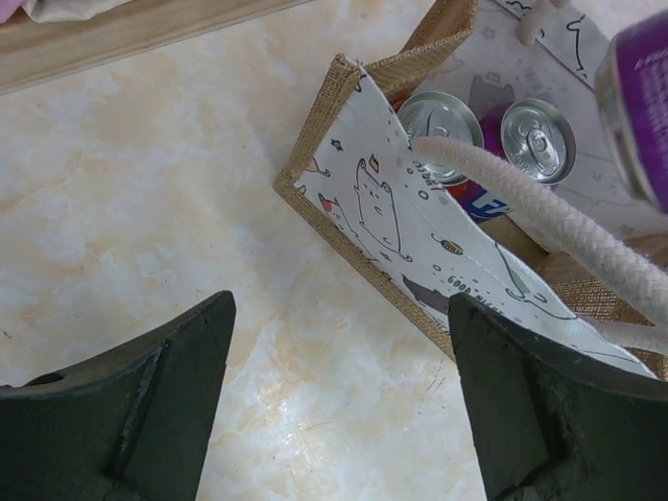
[request] Lateral offset direction of the canvas bag at (421, 258) relative to the TCP: left or right?
[reply] Right
[request] How far away is the purple can at (631, 75) from the hand's fingertips? Report lengths in centimetres. Roughly is fine.
[reply] About 11 centimetres
[request] Find the left/right offset of the white handle at (637, 281) relative to the tips of the gripper. Report lengths in centimetres. Roughly is fine.
[reply] 7 centimetres right
[request] Report the distance the canvas bag at (421, 258) lies ahead of the fingertips along the gripper's heading. Report lengths in centimetres. Roughly is fine.
[reply] About 5 centimetres
[request] Say the depth of the white handle at (637, 281). Report lengths in centimetres. Roughly is fine.
[reply] About 9 centimetres
